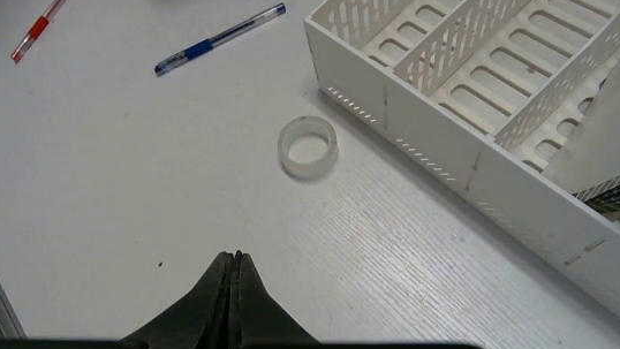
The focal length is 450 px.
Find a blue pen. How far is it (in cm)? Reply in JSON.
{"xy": [178, 60], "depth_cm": 47.6}
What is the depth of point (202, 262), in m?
0.393
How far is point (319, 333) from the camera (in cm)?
34.5
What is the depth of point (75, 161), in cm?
47.2
